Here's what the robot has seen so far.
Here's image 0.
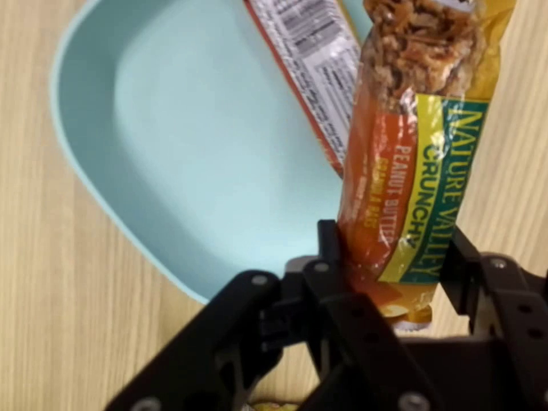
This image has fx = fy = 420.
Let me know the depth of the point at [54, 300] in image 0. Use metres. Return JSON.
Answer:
{"value_m": 0.274}
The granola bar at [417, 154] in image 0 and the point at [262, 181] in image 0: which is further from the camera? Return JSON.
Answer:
{"value": "point at [262, 181] in image 0"}
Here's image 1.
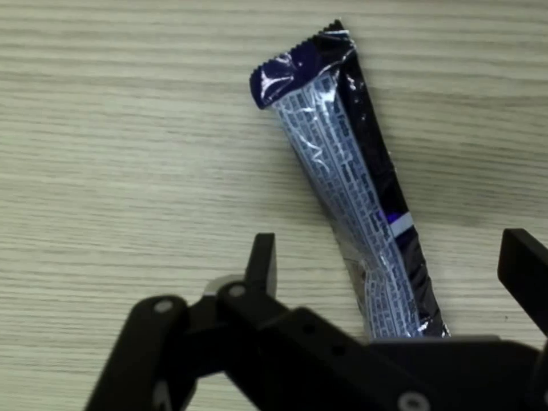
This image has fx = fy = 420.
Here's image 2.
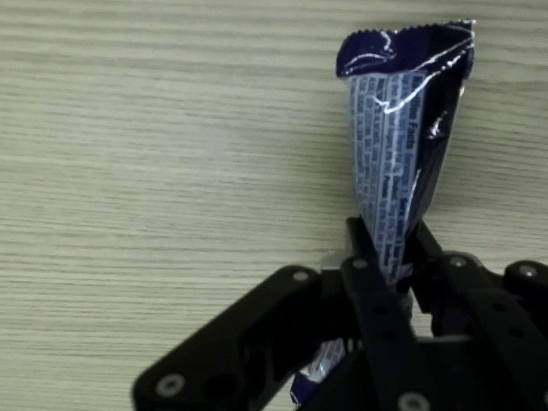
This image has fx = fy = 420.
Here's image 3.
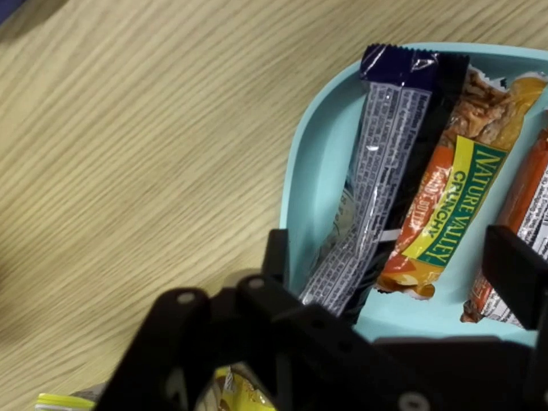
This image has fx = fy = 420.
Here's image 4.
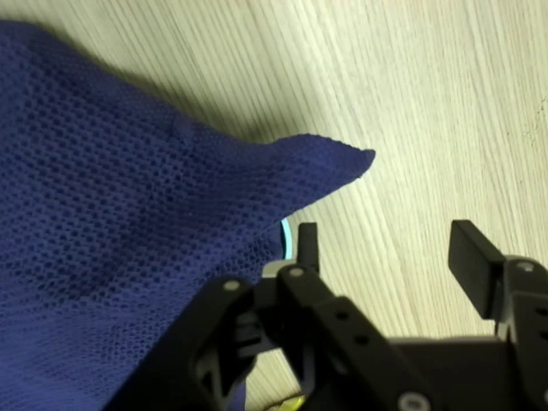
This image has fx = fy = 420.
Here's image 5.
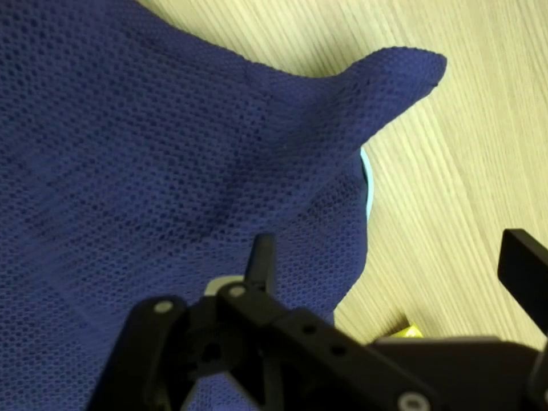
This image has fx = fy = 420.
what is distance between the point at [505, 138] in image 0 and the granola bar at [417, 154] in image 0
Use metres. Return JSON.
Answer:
{"value_m": 0.142}
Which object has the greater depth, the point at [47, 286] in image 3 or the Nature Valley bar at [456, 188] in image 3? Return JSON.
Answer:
{"value": "point at [47, 286] in image 3"}
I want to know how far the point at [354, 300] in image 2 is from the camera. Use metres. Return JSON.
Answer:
{"value_m": 0.101}
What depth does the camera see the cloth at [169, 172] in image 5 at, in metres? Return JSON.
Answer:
{"value_m": 0.248}
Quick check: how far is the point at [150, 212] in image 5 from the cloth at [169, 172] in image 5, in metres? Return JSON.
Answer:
{"value_m": 0.028}
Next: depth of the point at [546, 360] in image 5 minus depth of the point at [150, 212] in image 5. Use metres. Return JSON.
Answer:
{"value_m": -0.182}
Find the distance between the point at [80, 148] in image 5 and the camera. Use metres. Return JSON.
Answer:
{"value_m": 0.247}
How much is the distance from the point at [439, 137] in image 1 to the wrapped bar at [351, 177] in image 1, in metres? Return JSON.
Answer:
{"value_m": 0.048}
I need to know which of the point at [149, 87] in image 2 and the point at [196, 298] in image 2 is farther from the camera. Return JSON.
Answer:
{"value": "point at [196, 298] in image 2"}
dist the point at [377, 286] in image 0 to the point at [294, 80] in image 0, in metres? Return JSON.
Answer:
{"value_m": 0.106}
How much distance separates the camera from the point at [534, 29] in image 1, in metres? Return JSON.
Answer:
{"value_m": 0.160}
